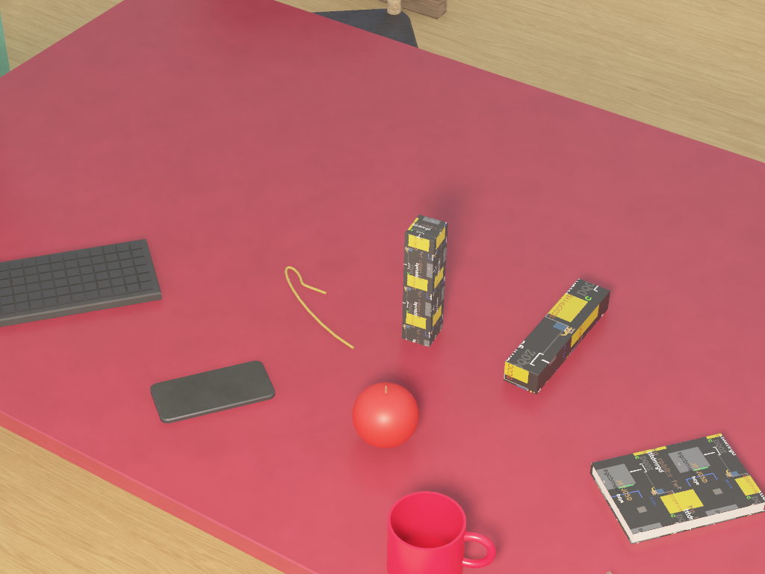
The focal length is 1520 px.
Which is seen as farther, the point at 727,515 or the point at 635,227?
the point at 635,227

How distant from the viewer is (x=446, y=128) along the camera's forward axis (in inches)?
97.08

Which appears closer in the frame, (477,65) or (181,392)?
(181,392)

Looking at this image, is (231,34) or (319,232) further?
(231,34)

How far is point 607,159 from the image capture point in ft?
7.89

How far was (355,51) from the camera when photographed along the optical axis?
2.65 meters

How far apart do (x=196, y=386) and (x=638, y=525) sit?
0.59 metres

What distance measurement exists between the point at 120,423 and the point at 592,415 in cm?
60.3

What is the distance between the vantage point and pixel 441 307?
2.05 metres

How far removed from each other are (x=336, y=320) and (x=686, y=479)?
0.53m

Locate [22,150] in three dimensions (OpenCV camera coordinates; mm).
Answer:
(-570, -216, 2402)

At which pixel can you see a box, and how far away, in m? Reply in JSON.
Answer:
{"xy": [423, 279], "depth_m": 1.983}

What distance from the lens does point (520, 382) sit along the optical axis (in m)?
1.99

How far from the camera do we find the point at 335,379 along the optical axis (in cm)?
200.0

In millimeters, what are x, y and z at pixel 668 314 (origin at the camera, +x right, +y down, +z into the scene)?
(397, 38, 2111)

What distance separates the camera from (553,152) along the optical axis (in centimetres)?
241.6

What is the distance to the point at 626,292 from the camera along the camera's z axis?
7.044 feet

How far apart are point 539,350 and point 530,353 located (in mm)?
13
